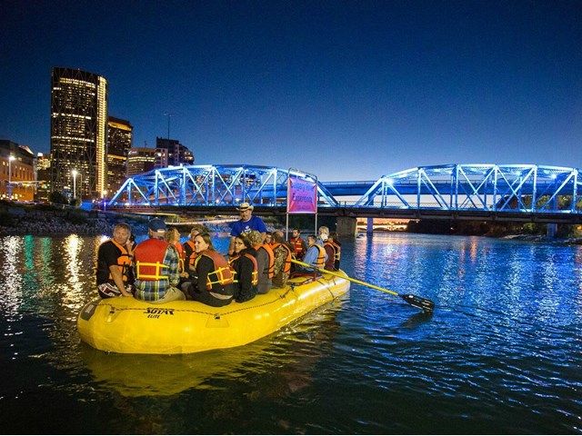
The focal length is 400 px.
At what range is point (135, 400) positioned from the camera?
608cm

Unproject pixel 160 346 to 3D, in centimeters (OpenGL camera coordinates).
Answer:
(-248, -244, -768)

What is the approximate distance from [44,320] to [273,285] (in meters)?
5.83

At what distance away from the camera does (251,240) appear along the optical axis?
9062 mm

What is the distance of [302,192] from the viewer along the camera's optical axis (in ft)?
64.5

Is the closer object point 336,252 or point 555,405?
point 555,405

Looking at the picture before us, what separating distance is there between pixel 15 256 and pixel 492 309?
24.7 meters

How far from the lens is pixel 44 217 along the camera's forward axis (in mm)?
56781

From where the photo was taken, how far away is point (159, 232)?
307 inches

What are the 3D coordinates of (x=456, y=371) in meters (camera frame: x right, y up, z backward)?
(3.18, -2.95, -7.80)

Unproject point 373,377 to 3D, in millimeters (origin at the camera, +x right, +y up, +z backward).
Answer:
(1501, -2912, -7379)

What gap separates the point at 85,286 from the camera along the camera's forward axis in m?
14.9

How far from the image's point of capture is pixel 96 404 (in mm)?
5918

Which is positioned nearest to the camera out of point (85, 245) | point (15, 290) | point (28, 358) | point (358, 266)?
point (28, 358)

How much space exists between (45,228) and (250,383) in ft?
180

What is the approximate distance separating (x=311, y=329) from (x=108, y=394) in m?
5.24

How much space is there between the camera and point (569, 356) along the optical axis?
29.0ft

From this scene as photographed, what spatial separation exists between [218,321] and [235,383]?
1616 mm

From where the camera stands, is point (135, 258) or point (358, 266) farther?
point (358, 266)

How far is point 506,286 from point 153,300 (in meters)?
16.9

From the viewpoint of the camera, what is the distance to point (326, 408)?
615 cm

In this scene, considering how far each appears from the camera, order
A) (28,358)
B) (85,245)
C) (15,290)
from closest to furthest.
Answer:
(28,358)
(15,290)
(85,245)

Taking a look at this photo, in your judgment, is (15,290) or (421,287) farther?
(421,287)
